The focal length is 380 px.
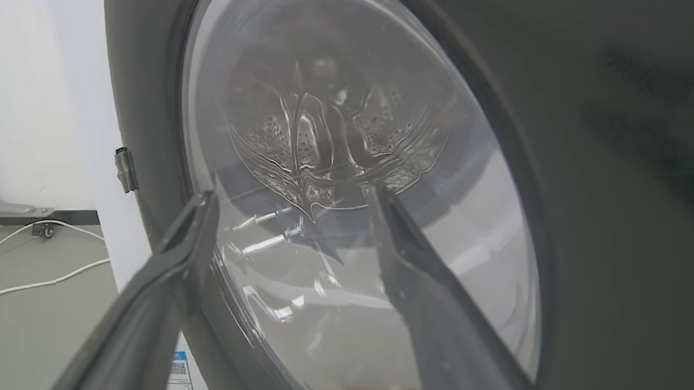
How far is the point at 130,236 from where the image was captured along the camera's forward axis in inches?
17.67

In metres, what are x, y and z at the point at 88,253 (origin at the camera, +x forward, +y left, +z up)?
(0.976, 0.706, -0.165)

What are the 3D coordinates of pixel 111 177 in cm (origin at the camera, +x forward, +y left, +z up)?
(40.9, 27.0, 2.0)

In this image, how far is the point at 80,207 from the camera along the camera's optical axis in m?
1.071

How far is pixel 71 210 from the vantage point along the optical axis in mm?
1073

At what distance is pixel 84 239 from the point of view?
1034 millimetres

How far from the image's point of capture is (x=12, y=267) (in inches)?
35.74

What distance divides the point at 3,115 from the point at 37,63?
0.637 ft

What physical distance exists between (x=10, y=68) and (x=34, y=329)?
665 mm

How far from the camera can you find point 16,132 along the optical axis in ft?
3.106

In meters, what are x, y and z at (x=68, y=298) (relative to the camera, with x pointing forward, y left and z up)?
(0.827, 0.649, -0.246)

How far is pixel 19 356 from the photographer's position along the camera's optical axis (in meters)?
0.682

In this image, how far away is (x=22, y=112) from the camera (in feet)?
3.030

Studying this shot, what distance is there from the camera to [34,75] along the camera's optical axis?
0.885 metres
